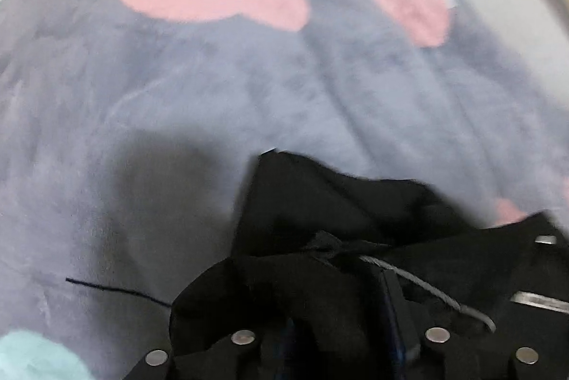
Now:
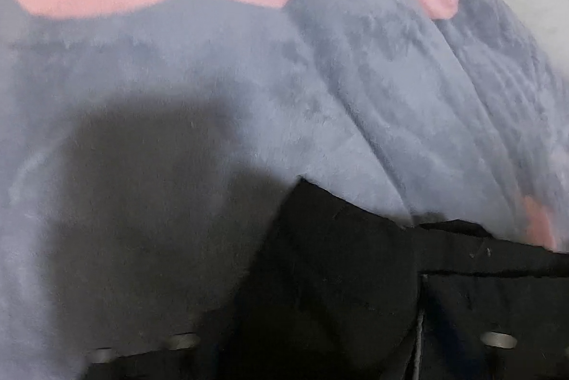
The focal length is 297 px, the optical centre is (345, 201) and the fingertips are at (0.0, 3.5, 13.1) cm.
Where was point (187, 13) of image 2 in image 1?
[234, 30]
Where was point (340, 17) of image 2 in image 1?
[338, 40]
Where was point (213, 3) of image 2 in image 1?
[252, 25]
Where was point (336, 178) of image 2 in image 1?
[316, 154]
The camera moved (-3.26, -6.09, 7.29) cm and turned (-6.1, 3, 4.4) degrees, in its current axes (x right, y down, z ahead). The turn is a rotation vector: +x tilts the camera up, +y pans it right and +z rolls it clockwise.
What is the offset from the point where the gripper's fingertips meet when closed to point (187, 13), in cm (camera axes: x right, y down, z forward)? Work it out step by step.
In image 1: (234, 30)
Lens distortion: significant, but it mostly cancels in the depth
Without the rotation = (234, 30) rotated by (6.1, -3, -4.4) degrees = (192, -9)
Parallax in y = -9 - 13 = -22 px
Pixels from centre = -9 - 201 = -210 px
Depth = (focal length * move down - pixels from centre * move ahead) / parallax = (297 * (-6.09) - (-210) * 7.29) / (-22) = (-1808.73 - (-1530.9)) / (-22) = -277.83 / (-22) = 12.6 cm
Right of the camera: about -9.0 cm
Down from the camera: about -10.6 cm
Offset = (right, down, depth) - fingertips = (-9.0, -10.6, 12.6) - (0.0, 3.5, 13.1) = (-9.0, -14.1, -0.5) cm
If I closed now, would that point be between the fingertips? no
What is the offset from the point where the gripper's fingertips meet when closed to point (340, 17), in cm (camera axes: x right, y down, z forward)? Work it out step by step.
In image 1: (338, 40)
Lens distortion: significant, but it mostly cancels in the depth
Without the rotation = (338, 40) rotated by (6.1, -3, -4.4) degrees = (307, -3)
Parallax in x = 307 - 340 = -33 px
Pixels from centre = 307 - 345 = -38 px
Depth = (focal length * move right - pixels from centre * move ahead) / parallax = (297 * (-3.26) - (-38) * 7.29) / (-33) = (-968.22 - (-277.02)) / (-33) = -691.2 / (-33) = 20.9 cm
Right of the camera: about -0.4 cm
Down from the camera: about -15.0 cm
Offset = (right, down, depth) - fingertips = (-0.4, -15.0, 20.9) - (0.0, 3.5, 13.1) = (-0.4, -18.5, 7.8) cm
If I closed now, would that point be between the fingertips? no
